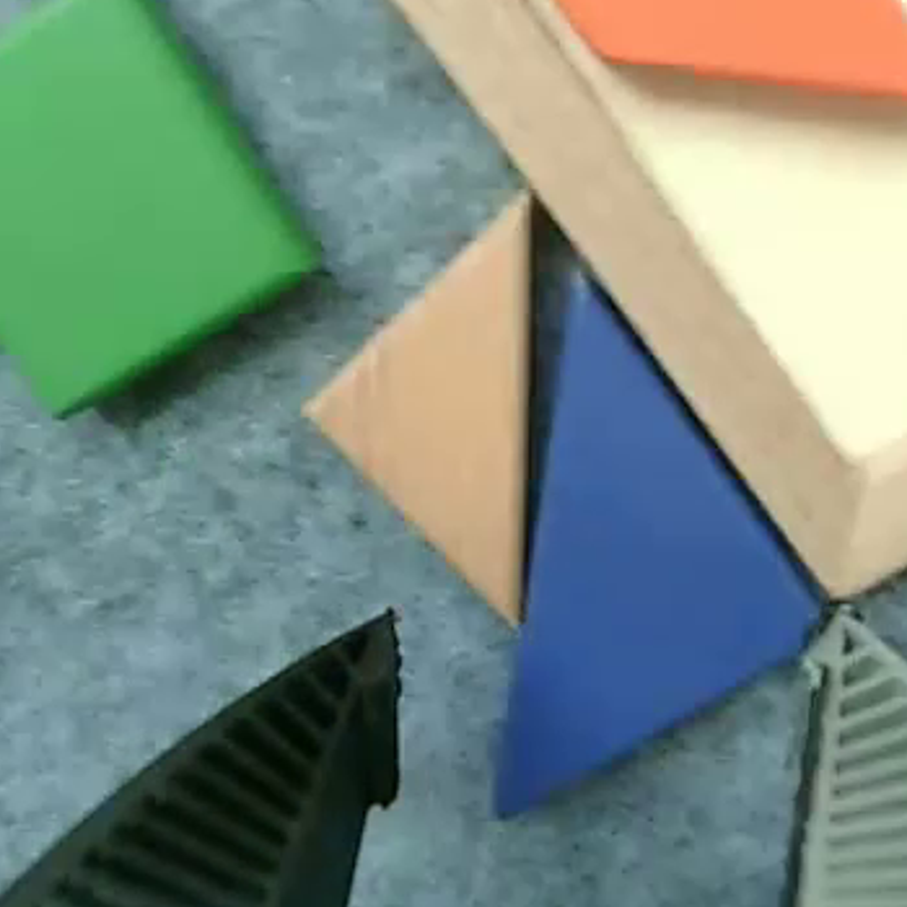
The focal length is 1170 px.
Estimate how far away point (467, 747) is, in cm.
14.9
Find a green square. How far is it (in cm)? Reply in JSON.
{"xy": [86, 180], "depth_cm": 12.1}
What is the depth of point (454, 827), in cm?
15.3
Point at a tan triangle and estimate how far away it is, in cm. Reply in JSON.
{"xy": [447, 408], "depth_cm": 12.6}
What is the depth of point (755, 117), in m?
0.119
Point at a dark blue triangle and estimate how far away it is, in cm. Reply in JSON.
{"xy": [641, 561], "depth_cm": 12.9}
